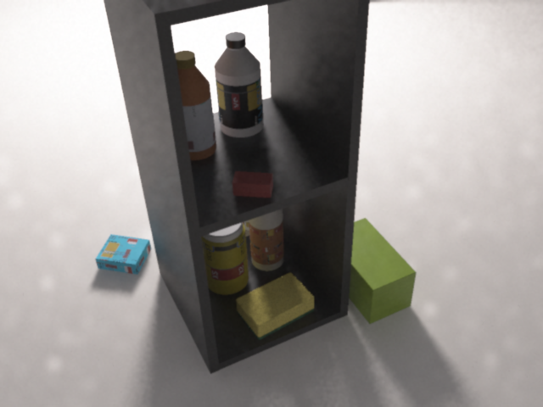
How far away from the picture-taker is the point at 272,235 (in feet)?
3.67

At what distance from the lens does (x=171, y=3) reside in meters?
0.66

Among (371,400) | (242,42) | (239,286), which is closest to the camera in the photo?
(242,42)

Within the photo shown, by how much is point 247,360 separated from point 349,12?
0.57 metres

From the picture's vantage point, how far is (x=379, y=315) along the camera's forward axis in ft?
3.57

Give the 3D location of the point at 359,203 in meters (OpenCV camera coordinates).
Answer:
(0.184, 0.001, 1.333)

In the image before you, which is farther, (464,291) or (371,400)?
(464,291)

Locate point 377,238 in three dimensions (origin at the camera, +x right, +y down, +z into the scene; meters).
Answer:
(0.188, 0.062, 1.125)

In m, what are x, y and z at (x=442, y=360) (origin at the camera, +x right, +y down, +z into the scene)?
(0.277, 0.256, 1.027)

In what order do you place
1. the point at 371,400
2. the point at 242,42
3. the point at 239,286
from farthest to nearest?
the point at 239,286
the point at 371,400
the point at 242,42

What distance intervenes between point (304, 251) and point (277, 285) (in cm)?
9.6

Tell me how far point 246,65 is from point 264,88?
0.79 metres

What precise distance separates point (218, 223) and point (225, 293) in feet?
1.02

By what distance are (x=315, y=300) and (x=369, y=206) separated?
0.30 meters

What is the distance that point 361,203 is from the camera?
1.33 m

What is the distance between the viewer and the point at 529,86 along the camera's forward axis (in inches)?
66.22

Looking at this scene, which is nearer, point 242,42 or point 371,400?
point 242,42

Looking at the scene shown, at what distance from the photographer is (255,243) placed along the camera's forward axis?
3.735 feet

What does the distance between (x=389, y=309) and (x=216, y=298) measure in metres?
0.30

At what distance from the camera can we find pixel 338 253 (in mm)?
1021

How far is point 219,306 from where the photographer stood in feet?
3.65

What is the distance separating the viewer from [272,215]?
3.600ft
